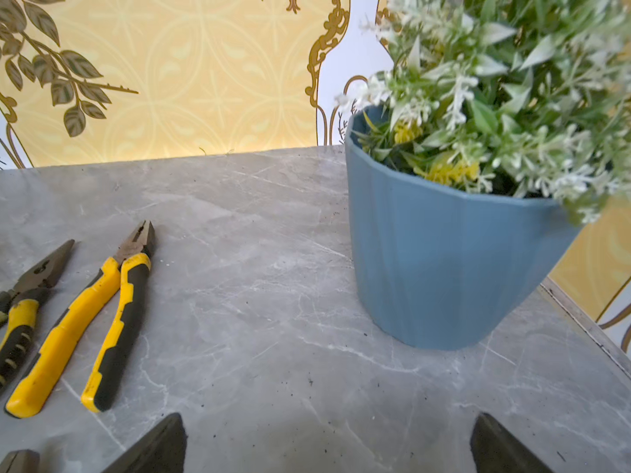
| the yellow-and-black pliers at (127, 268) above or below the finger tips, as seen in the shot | above |
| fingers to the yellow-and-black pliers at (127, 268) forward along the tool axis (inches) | 5.9 |
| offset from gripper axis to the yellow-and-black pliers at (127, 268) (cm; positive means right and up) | [-16.3, -2.4] |
